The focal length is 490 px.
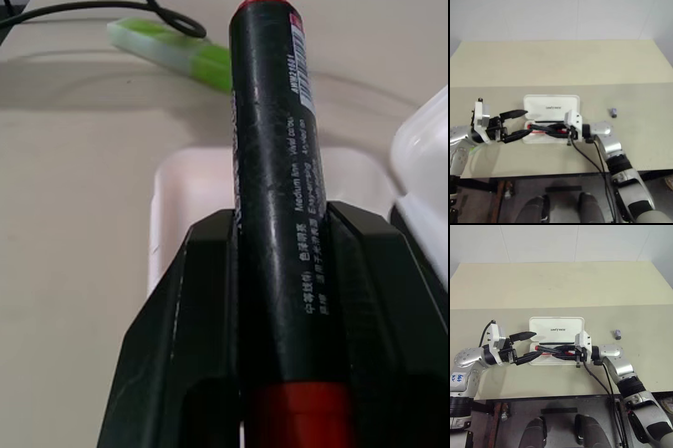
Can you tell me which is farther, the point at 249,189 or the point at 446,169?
the point at 446,169

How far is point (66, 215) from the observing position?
0.672 feet

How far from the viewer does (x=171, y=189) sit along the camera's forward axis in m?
0.206

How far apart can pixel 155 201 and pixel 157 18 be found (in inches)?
8.54

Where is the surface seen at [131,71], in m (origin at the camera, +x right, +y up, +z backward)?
(-0.057, 0.094, -0.300)

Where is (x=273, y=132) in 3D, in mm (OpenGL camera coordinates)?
(10, 18, -97)

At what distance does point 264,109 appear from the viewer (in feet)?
0.330

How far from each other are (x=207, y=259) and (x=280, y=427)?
0.083 feet

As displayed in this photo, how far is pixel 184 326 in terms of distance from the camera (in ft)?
0.209

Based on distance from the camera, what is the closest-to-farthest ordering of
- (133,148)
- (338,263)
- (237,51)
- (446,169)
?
(338,263) → (237,51) → (446,169) → (133,148)

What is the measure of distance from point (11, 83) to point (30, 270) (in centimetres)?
15.2

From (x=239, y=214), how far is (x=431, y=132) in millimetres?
127

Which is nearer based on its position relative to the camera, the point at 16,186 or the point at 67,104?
the point at 16,186

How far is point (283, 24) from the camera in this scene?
0.114m

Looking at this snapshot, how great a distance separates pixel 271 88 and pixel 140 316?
0.192ft

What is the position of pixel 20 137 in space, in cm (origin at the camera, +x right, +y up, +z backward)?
(-10.2, 4.3, -24.6)

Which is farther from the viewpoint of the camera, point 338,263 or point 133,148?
point 133,148

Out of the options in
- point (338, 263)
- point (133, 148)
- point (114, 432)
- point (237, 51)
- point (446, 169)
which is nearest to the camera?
point (114, 432)

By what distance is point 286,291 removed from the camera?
0.251 feet

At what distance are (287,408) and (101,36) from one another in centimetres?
32.2

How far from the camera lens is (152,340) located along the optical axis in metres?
0.064

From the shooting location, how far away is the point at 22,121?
0.256m

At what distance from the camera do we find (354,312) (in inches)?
2.72
